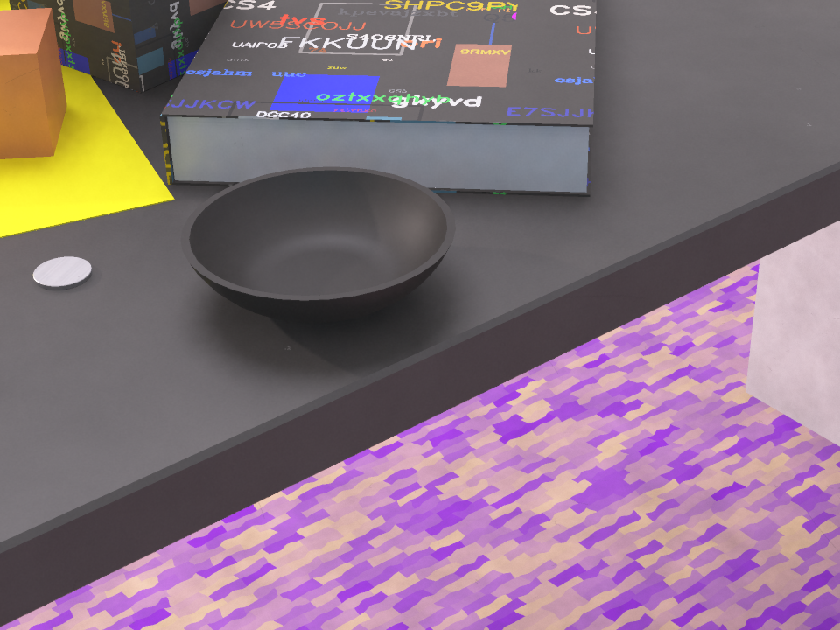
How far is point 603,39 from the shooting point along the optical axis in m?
0.74

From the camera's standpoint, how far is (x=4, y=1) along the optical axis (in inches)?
31.72

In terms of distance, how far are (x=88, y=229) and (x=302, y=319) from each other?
0.408 ft

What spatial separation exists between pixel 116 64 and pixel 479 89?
0.602 feet

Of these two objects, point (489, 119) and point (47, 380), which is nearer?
point (47, 380)

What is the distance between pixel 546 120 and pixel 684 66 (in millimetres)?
146

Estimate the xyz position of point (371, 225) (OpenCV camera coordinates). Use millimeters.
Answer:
(-18, -33, 573)

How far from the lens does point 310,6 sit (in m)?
0.70

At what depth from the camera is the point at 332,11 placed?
698 millimetres

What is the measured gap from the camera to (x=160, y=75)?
2.316 feet

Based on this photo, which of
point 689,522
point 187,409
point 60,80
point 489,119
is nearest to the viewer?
point 187,409

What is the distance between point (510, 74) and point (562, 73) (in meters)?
0.02

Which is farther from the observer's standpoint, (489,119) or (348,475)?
(348,475)

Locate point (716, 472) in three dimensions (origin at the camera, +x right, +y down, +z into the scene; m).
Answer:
(0.303, 0.162, 1.571)

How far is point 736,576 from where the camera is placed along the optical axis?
143.9 centimetres

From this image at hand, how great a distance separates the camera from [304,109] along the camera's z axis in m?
0.61

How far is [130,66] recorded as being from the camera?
2.284ft

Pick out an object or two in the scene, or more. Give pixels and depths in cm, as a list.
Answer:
- bowl [318, 241]: 57.2 cm
